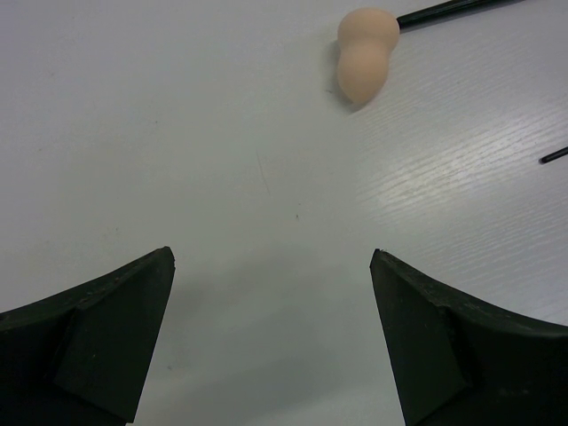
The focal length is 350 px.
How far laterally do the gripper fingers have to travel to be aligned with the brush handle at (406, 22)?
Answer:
Right: 9.1 cm.
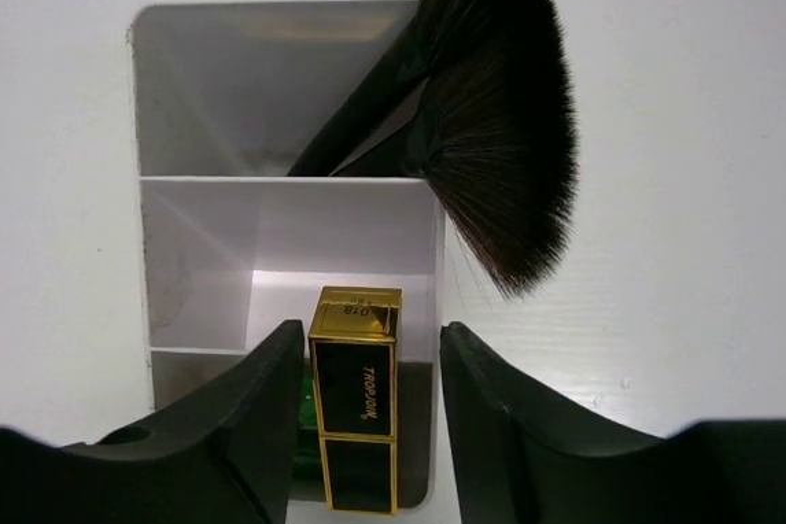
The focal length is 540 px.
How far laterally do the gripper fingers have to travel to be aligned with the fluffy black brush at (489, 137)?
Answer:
Right: 2.9 cm.
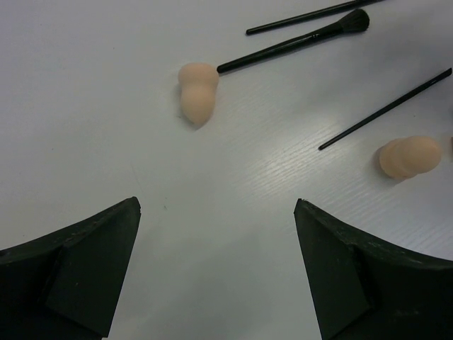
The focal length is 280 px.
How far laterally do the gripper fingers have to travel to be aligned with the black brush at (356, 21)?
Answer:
Right: 14.4 cm.
